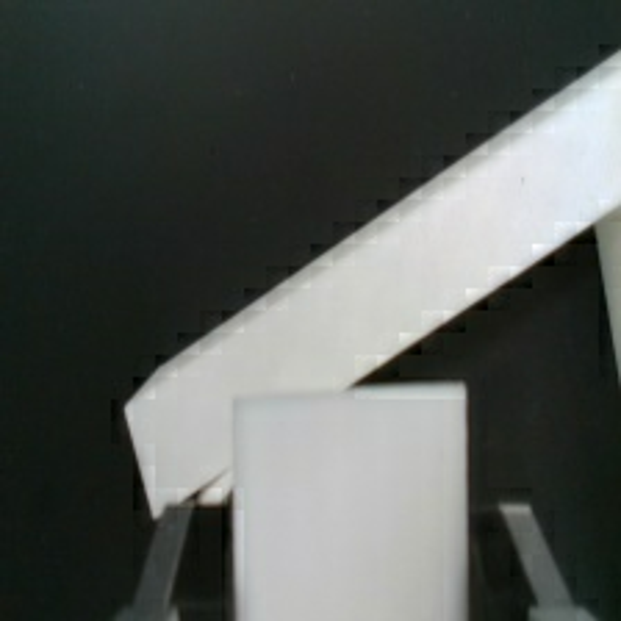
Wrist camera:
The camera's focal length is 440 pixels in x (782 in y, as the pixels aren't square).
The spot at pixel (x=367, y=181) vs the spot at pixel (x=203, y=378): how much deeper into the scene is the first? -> 0.027 m
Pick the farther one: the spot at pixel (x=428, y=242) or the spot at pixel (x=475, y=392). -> the spot at pixel (x=475, y=392)
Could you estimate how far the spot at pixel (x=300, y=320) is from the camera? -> 0.122 m
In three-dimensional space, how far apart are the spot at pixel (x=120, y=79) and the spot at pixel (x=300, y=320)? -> 0.078 m
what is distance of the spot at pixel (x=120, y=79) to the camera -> 0.145 m
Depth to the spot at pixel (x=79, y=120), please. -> 0.146 m
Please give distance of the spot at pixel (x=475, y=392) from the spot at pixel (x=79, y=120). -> 0.145 m
